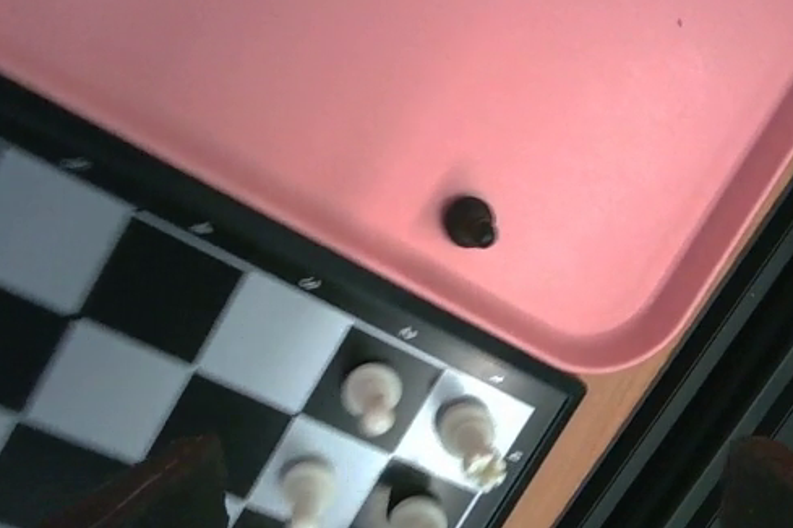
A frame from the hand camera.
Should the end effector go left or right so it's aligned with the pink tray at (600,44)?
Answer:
Right.
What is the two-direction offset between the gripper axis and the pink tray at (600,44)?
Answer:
Right: 1.5 in and up: 1.9 in.
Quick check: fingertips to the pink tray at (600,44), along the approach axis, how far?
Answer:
About 5.0 in.
